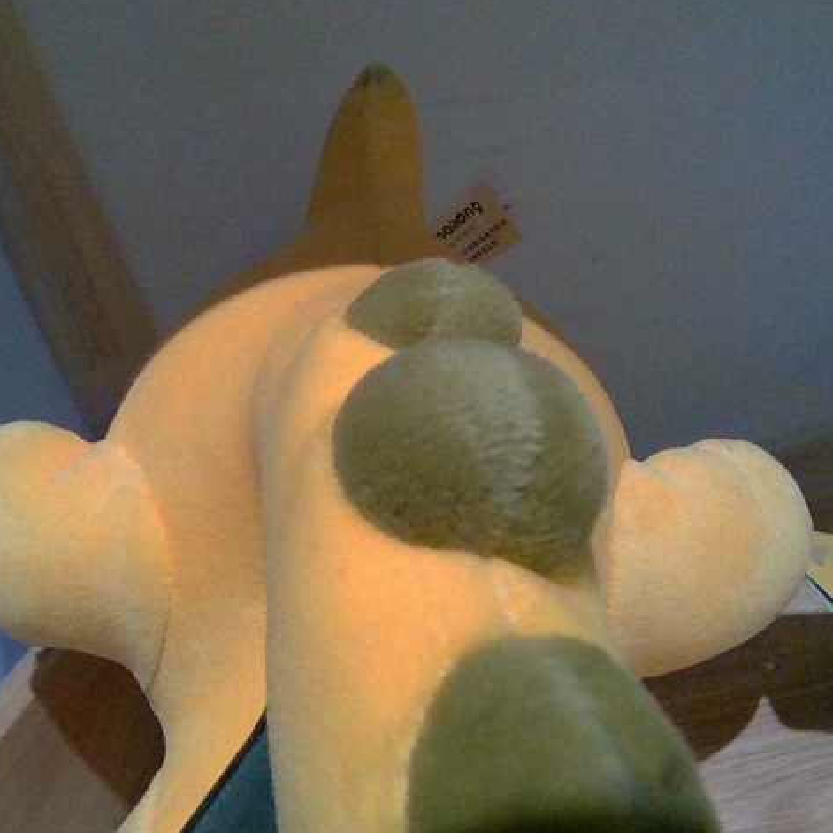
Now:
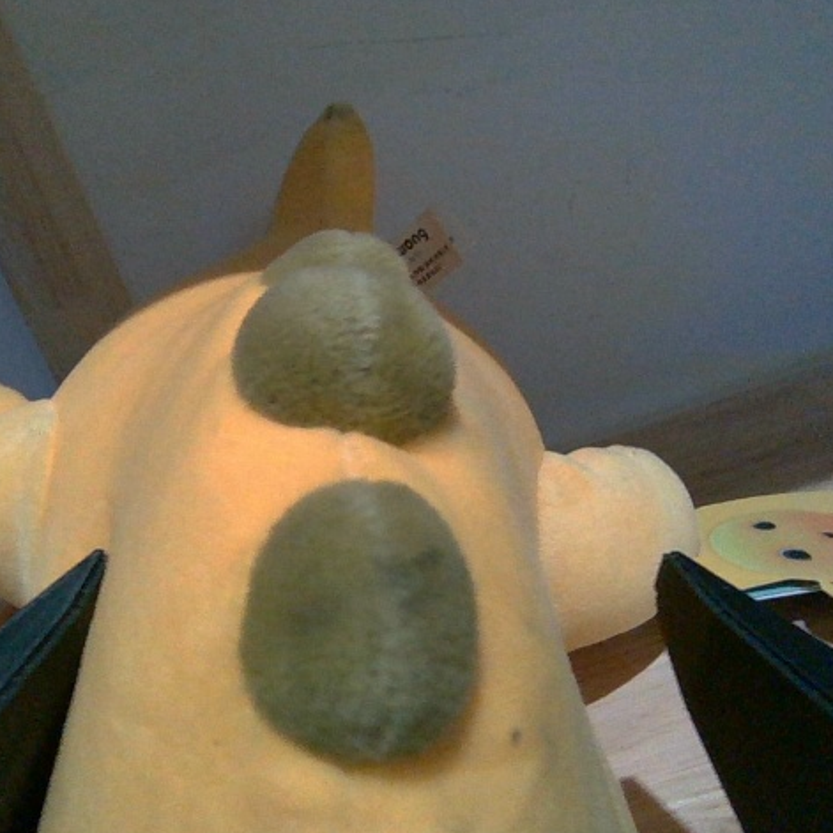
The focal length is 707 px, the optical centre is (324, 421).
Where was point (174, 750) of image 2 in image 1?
out of view
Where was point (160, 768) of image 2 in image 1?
out of view
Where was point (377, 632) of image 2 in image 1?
moved
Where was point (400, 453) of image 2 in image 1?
moved
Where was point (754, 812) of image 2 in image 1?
on the gripper
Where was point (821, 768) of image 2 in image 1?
on the gripper
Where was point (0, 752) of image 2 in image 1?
on the gripper
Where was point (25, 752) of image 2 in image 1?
on the gripper
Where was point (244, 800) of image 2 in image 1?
out of view
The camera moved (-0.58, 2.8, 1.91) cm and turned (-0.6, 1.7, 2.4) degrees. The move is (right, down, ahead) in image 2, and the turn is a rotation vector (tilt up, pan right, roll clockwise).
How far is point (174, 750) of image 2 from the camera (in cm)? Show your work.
In image 1: out of view, so can't triangulate
Depth: about 6.8 cm
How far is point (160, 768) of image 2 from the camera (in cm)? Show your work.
In image 1: out of view, so can't triangulate
Depth: about 6.8 cm
